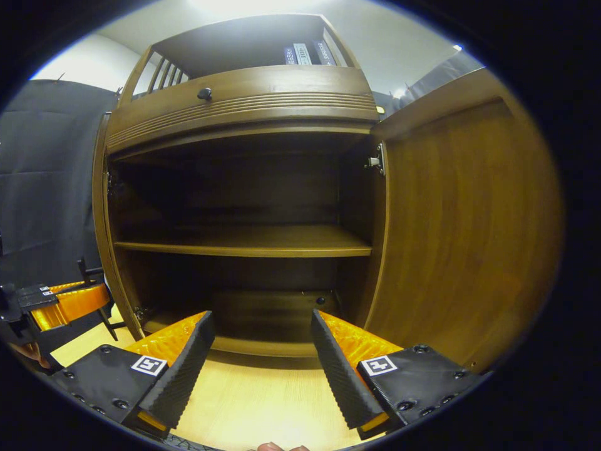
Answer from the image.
the spot at pixel <152, 243> or the spot at pixel <217, 362> in front ... The spot at pixel <152, 243>
the spot at pixel <184, 114> distance from viewpoint ... 25.1 cm
depth at the spot at pixel <297, 149> ... 48.1 cm
the spot at pixel <139, 180> vs the spot at pixel <394, 302> depth delta ... 14.3 cm
est. distance the spot at pixel <184, 114> to the spot at pixel <231, 79> ... 11.1 cm
the spot at pixel <231, 79> distance from viewpoint ... 24.8 cm
estimated 3D distance, the spot at pixel <152, 243> to the spot at pixel <297, 149> ... 42.1 cm
